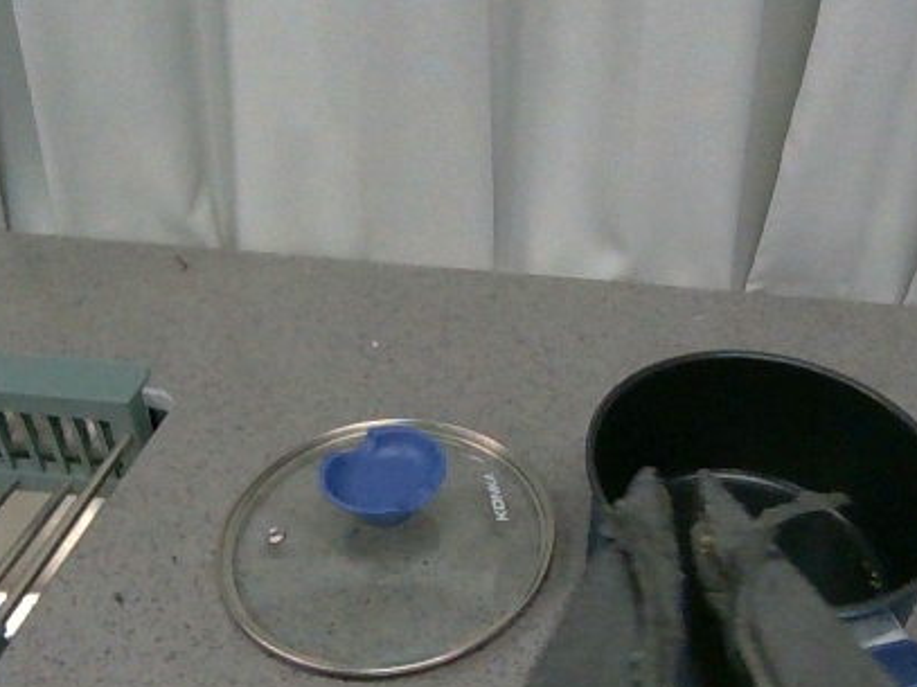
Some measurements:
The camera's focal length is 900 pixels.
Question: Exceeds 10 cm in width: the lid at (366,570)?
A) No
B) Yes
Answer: B) Yes

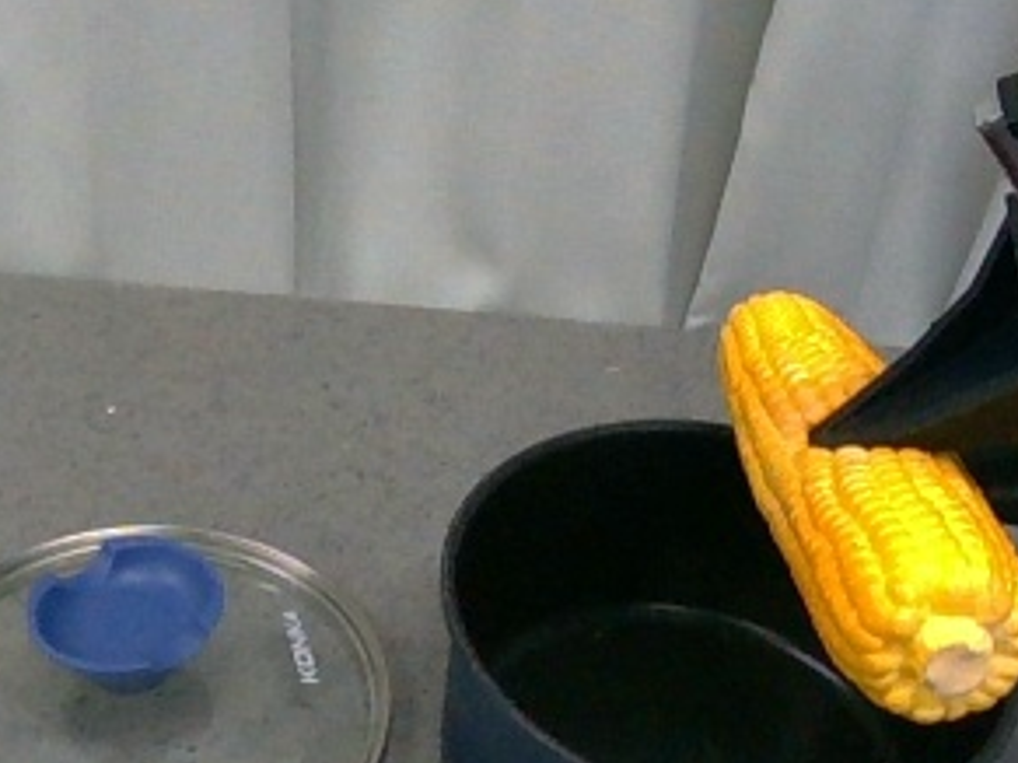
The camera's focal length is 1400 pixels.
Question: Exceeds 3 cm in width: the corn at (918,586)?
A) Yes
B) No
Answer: A) Yes

